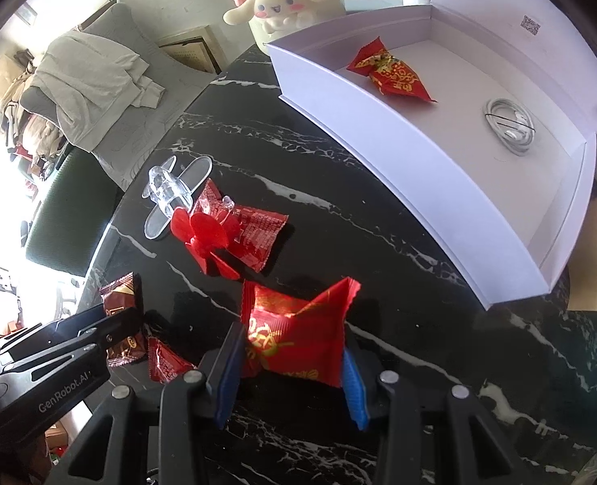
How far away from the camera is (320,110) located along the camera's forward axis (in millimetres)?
153

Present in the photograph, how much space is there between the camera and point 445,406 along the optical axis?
0.193ft

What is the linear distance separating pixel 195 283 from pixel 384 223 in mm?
123

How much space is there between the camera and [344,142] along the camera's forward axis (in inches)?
6.19

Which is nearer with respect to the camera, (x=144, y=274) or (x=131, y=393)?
(x=131, y=393)

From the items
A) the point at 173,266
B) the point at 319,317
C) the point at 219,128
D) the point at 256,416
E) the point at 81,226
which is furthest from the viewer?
the point at 81,226

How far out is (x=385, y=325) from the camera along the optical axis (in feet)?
0.402

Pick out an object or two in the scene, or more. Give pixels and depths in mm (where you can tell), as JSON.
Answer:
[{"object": "red propeller", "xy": [206, 239], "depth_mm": 121}, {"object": "white open box", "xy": [412, 153], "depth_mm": 104}, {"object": "coiled white cable", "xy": [511, 125]}, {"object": "bright red candy packet", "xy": [297, 331], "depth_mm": 96}, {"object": "small red packet", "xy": [167, 362], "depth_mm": 125}]

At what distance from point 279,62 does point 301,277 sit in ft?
0.482

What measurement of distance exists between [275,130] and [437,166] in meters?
0.124

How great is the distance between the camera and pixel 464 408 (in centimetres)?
5.3

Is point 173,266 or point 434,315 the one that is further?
point 173,266

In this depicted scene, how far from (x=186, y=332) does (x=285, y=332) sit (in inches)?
3.28

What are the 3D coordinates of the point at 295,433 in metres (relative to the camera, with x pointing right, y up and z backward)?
(-0.001, -0.108, -0.110)

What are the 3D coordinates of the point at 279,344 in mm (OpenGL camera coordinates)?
(-8, -42, -96)

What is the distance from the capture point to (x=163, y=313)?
14.7 cm

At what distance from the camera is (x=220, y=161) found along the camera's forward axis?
17.6 centimetres

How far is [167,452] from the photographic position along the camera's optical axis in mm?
37
